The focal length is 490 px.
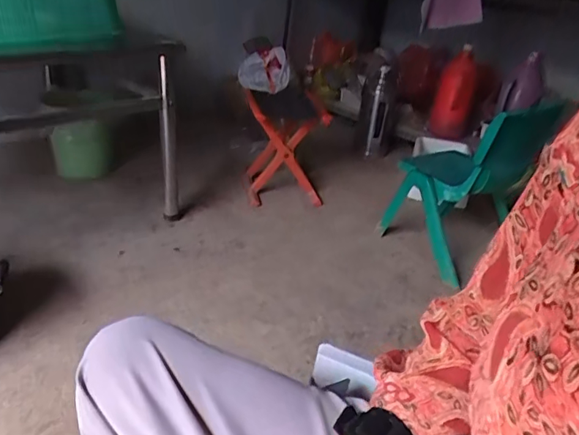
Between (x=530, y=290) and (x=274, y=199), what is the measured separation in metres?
1.474

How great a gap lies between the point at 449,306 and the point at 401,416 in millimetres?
97

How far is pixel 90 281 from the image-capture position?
1.259 meters

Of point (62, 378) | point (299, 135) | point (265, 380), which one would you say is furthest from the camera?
point (299, 135)

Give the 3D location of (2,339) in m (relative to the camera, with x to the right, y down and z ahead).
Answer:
(-0.596, 0.252, 1.012)

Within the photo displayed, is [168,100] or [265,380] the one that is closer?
[265,380]

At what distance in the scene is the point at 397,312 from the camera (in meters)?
1.229

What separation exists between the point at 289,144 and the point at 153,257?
23.66 inches

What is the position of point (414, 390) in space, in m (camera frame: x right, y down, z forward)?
(0.092, 0.128, 0.361)

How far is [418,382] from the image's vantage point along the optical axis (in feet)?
1.194

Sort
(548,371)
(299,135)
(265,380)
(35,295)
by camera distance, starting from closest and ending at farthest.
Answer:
(548,371) → (265,380) → (35,295) → (299,135)

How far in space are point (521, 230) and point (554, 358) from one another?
5.45 inches

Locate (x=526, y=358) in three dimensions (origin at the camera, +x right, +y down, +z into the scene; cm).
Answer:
(11.0, 6.5, 22.7)

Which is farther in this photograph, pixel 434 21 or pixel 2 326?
pixel 434 21

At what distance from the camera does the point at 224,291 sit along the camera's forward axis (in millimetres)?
1250

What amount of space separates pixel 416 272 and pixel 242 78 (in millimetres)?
1163

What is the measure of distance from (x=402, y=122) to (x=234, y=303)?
1.341 metres

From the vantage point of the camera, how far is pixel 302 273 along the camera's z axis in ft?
4.495

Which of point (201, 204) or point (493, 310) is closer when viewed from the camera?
point (493, 310)

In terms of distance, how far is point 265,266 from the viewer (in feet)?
4.532

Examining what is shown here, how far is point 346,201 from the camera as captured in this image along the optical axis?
67.86 inches

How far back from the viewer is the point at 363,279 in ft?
4.496

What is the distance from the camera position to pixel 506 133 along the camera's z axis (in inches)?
47.14
